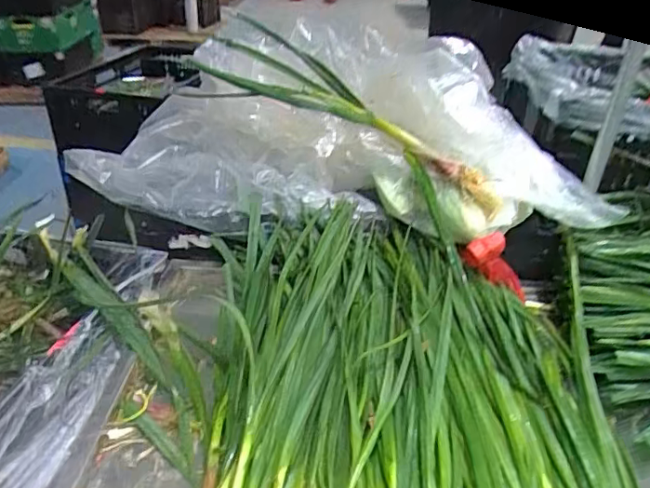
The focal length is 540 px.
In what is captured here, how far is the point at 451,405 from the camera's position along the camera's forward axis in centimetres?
49.9

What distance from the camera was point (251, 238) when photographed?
2.391 feet

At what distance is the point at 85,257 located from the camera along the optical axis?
737 millimetres

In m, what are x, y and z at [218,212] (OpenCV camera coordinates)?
(-0.148, -0.043, 0.756)

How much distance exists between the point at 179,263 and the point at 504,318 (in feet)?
1.47

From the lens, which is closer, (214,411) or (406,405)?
(406,405)

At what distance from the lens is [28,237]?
81.7 cm

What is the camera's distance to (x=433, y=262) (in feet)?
2.25

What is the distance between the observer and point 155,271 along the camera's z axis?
762 millimetres

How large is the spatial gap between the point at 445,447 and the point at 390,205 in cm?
34.2

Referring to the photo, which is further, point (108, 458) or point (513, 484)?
point (108, 458)

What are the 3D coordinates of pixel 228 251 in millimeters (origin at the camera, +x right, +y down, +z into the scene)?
(-137, 11, 775)

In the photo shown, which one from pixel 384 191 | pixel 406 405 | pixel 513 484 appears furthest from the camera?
pixel 384 191

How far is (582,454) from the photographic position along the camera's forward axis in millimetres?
487

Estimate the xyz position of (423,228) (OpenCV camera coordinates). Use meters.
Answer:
(0.128, -0.020, 0.707)

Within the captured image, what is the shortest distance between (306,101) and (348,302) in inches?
12.57

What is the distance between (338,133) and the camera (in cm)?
74.3

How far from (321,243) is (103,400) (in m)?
0.30

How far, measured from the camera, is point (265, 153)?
0.79 meters

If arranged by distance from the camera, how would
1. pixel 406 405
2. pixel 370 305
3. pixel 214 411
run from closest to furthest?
pixel 406 405 → pixel 214 411 → pixel 370 305

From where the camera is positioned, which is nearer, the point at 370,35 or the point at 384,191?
the point at 384,191

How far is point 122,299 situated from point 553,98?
2.234ft

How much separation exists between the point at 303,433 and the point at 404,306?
0.20 metres
